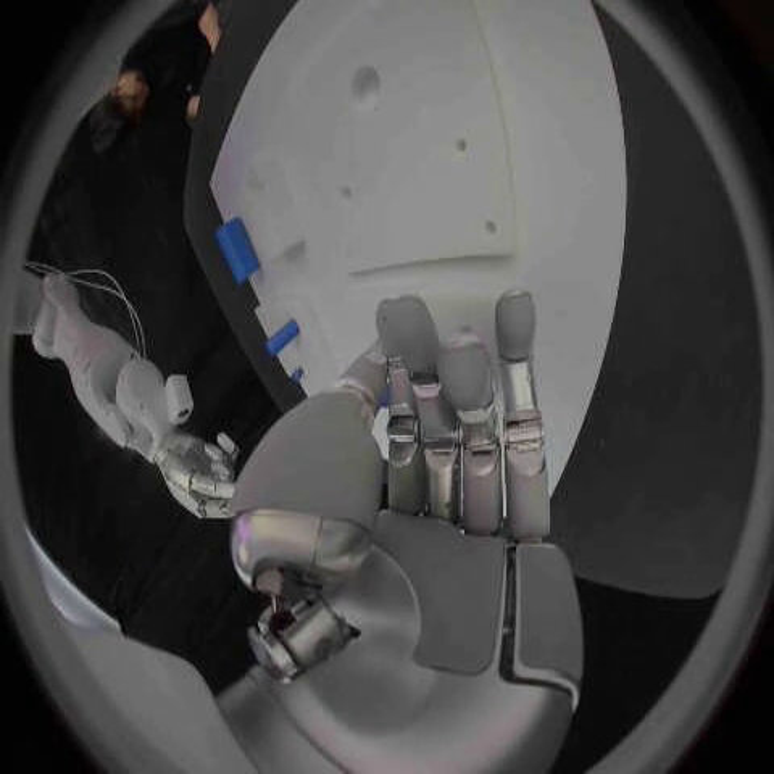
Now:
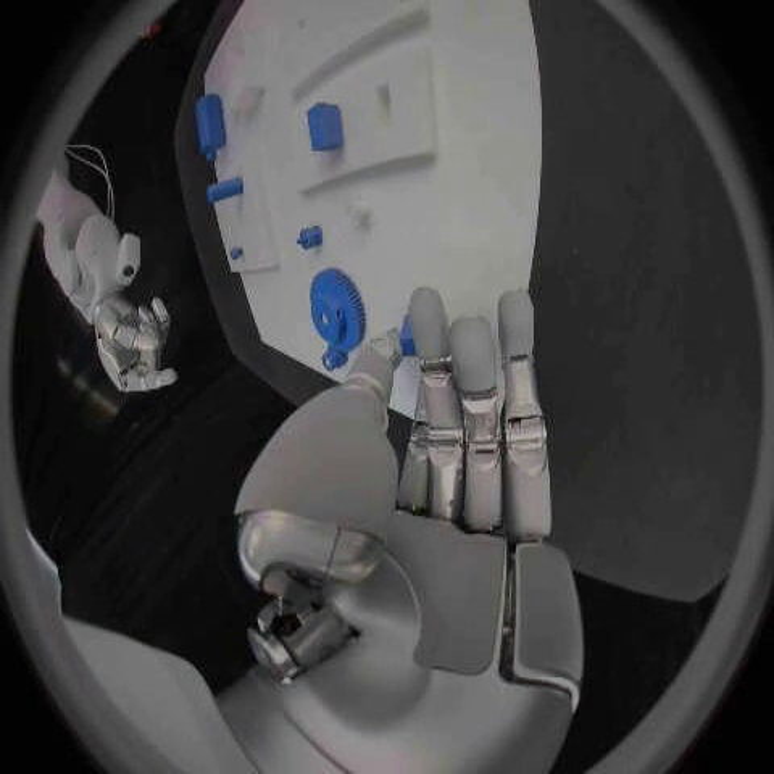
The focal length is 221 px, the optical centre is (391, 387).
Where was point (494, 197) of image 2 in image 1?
[561, 409]
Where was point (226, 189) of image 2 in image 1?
[283, 337]
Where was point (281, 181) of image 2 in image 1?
[343, 334]
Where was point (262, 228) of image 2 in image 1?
[325, 367]
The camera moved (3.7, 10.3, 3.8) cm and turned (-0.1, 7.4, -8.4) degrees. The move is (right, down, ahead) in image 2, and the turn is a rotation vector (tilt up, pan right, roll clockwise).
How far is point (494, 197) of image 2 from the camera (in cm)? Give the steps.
Same point in image 1: (561, 409)
Lens distortion: too large to triangulate
Depth by eye ≈ 8.9 cm
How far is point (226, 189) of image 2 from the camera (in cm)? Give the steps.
Same point in image 1: (283, 337)
Lens distortion: too large to triangulate
Depth by eye ≈ 14.8 cm
